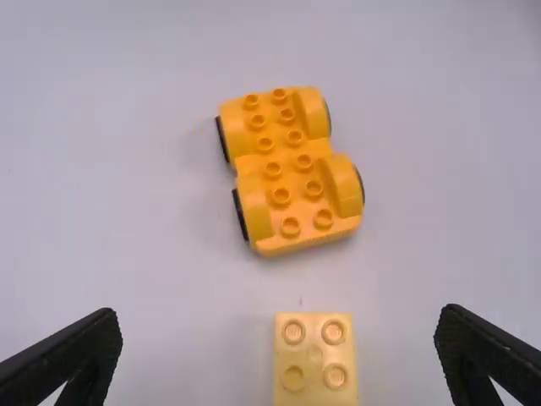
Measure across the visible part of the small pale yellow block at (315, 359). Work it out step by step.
Actual span ≈ 3.2 cm
Edges: (273, 359), (356, 359)
Span in pixels = 356 − 273 = 83 px
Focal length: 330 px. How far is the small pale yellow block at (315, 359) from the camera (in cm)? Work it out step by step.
Depth = focal length × actual span / span in pixels = 330 × 3.2 / 83 = 12.7 cm
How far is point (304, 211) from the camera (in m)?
0.157
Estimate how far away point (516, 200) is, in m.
0.182
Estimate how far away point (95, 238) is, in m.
0.174
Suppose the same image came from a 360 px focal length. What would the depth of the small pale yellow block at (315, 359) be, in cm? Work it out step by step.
Depth = focal length × actual span / span in pixels = 360 × 3.2 / 83 = 13.9 cm
